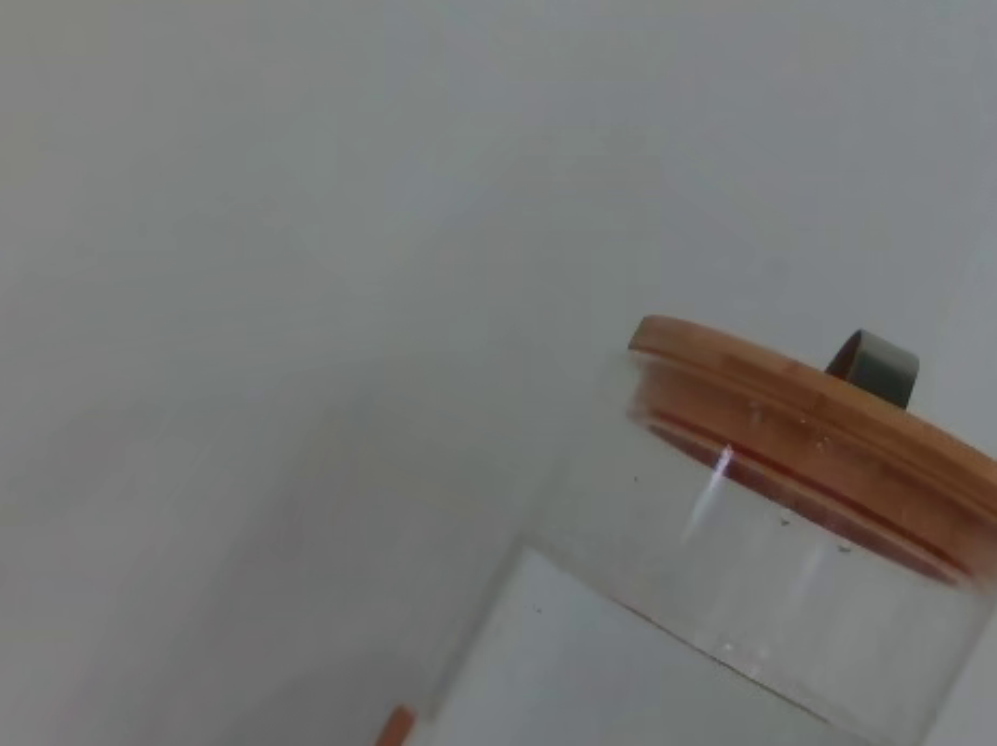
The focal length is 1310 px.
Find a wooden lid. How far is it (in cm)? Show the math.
Location: (827, 449)
Edge pixels: (807, 515), (869, 392)
Size in the image = √((869 - 807)² + (515 - 392)²) = 138 px
True size ≈ 4.0 cm
Depth = focal length × true size / size in the image = 1310 × 4.0 / 138 = 38.0 cm
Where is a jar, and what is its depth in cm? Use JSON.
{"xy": [708, 665], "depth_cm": 39.3}
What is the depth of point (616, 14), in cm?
53.9
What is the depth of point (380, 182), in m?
0.519
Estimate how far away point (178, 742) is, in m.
0.540
